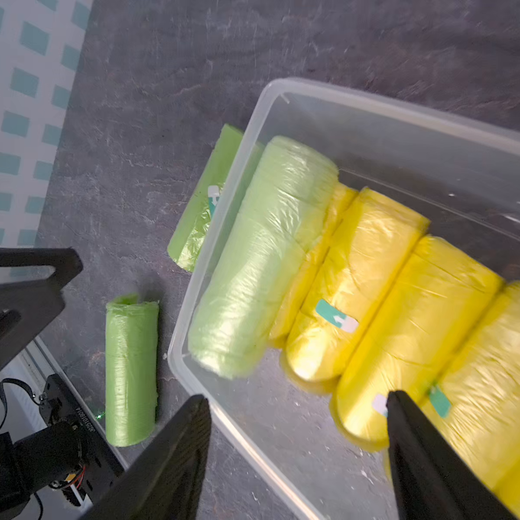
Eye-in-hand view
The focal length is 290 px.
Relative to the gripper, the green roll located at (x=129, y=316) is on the left.
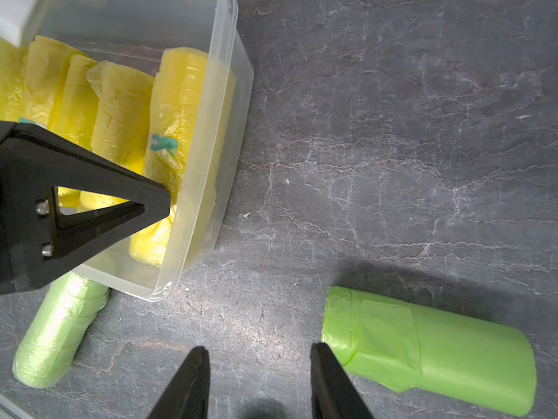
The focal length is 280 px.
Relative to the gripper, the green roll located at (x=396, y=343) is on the right.
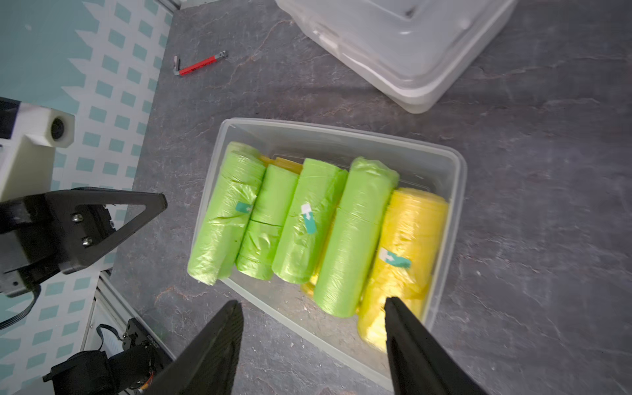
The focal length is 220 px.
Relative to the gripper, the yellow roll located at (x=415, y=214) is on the right.
